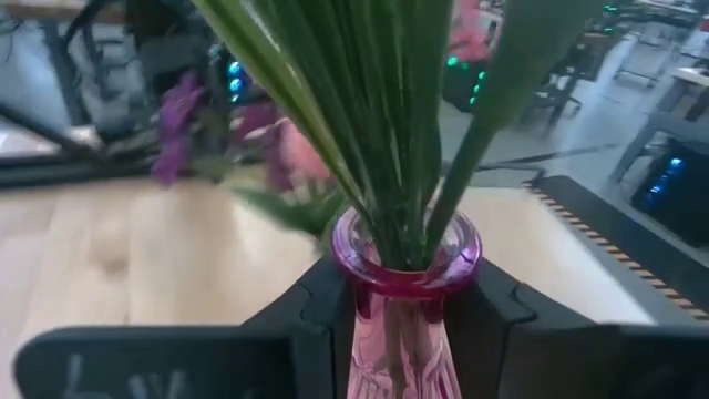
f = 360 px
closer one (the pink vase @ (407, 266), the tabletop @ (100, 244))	The pink vase
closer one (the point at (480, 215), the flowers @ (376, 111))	The flowers @ (376, 111)
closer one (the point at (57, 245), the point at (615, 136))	The point at (57, 245)
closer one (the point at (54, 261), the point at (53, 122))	The point at (54, 261)
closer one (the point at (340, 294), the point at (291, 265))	The point at (340, 294)
